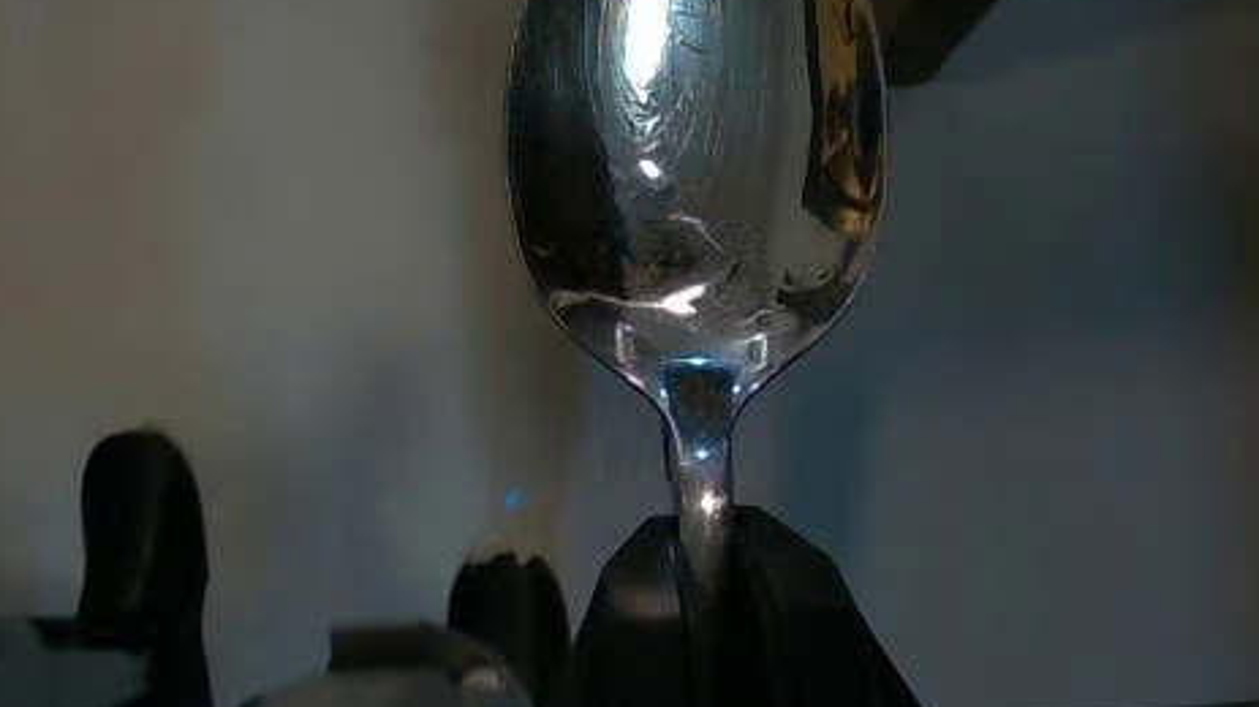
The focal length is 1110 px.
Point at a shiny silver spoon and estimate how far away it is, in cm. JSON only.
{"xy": [697, 167], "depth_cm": 11.4}
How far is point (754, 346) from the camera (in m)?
0.118
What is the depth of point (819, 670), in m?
0.079
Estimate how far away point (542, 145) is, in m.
0.119
